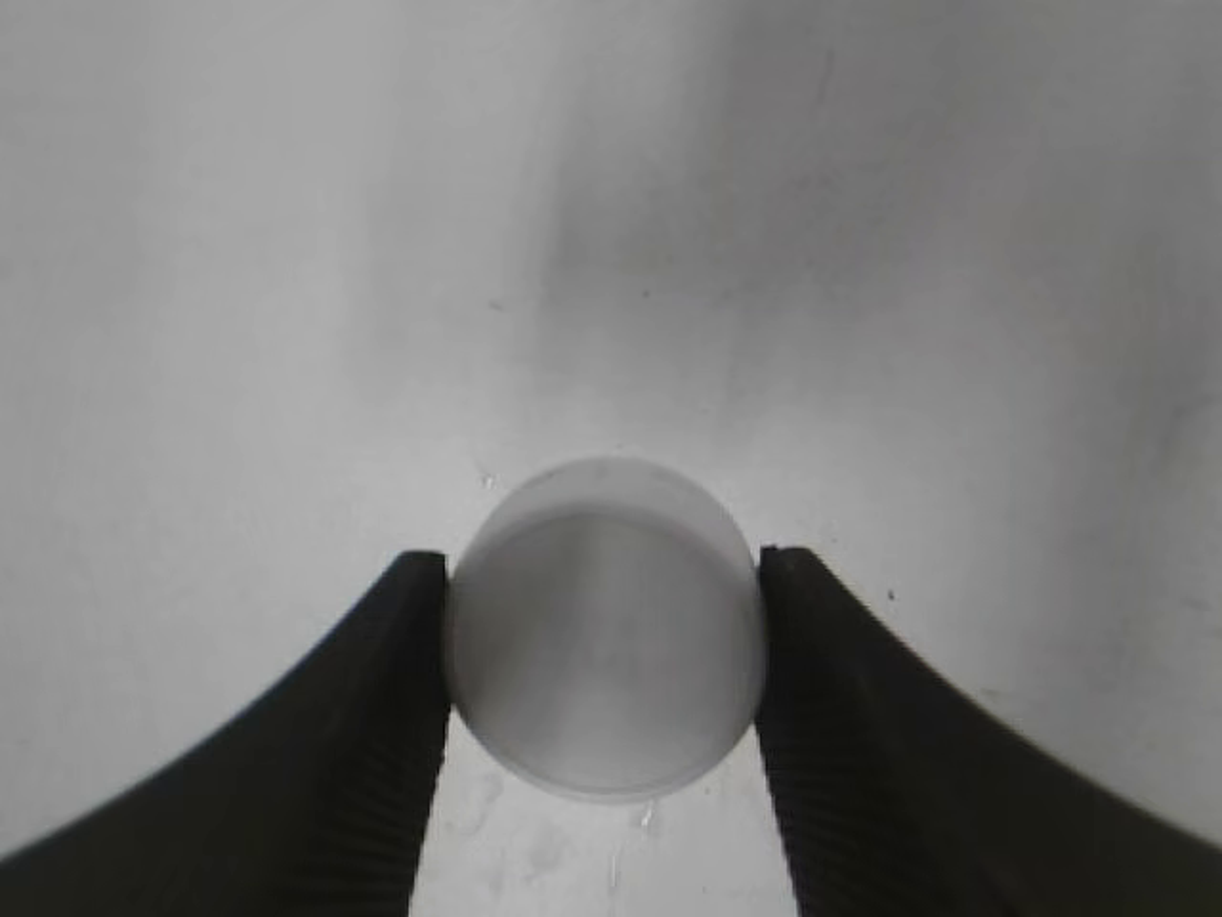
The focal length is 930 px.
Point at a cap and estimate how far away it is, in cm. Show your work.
Position in the image: (604, 629)
Endpoints: (445, 629), (762, 629)
Apparent size = 762 - 445 = 317 px
Real size: about 3.5 cm
Distance = focal length * real size / apparent size = 930 * 3.5 / 317 = 10.3 cm
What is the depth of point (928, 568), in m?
0.16
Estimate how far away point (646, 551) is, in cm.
9.8
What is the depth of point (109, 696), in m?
0.18
